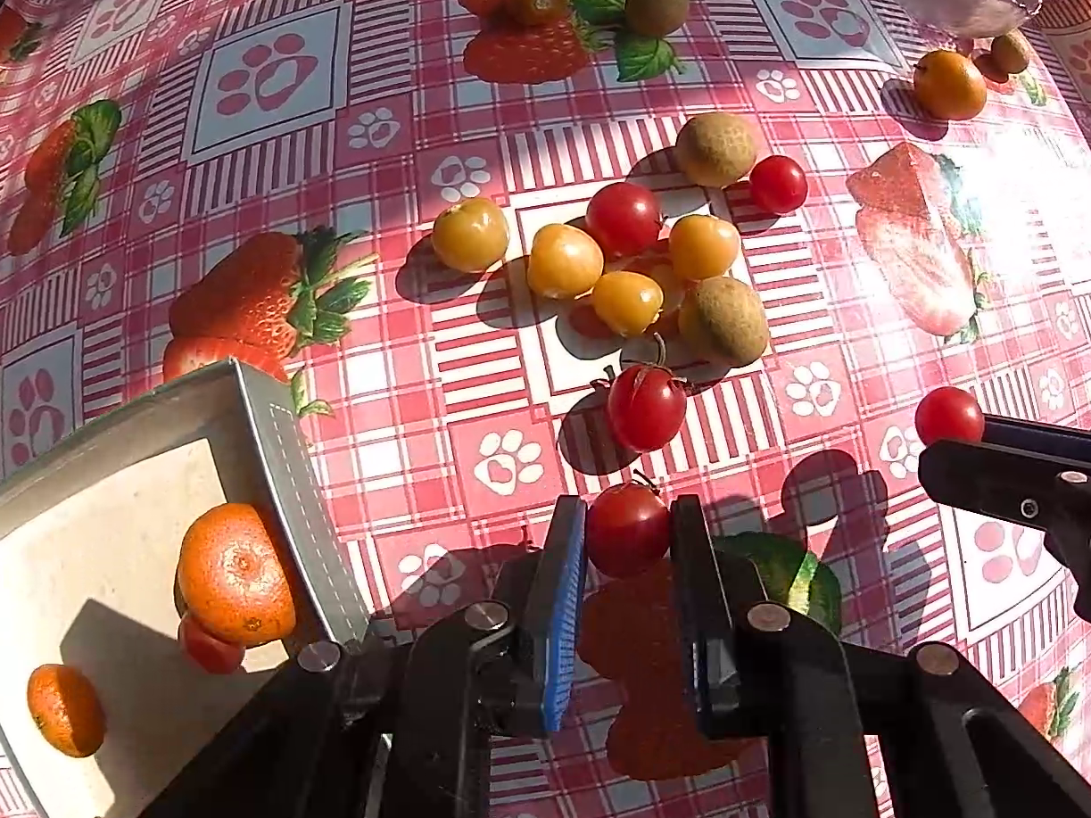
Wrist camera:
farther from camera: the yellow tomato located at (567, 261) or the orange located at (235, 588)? The yellow tomato
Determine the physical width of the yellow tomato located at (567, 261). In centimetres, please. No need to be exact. 2 centimetres
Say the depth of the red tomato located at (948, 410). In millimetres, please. 138 millimetres
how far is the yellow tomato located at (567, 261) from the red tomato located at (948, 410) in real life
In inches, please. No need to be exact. 5 inches
